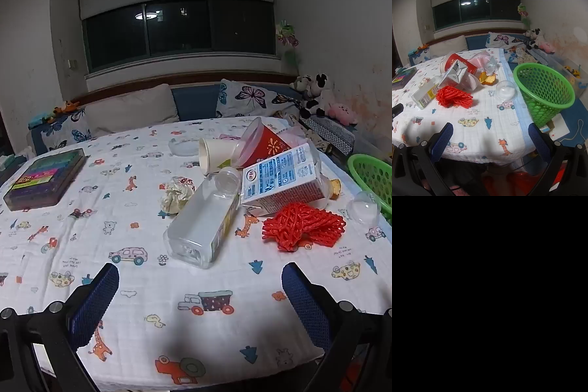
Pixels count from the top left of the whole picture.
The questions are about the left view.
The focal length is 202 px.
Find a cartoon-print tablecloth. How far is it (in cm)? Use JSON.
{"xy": [146, 221], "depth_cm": 29.3}
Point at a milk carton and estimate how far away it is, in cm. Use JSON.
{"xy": [281, 181], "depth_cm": 23.0}
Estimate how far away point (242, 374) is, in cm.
13.1
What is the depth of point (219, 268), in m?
0.225
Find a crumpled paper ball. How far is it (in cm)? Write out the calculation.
Pixel: (174, 194)
Endpoints: (163, 211), (186, 178)
Span in pixels = √((186 - 163)² + (211 - 178)²) = 40 px
Actual span ≈ 5.8 cm
Depth = focal length · actual span / span in pixels = 202 · 5.8 / 40 = 29.3 cm
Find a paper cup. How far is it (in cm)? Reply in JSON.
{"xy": [215, 153], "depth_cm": 33.5}
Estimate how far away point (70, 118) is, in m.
1.113
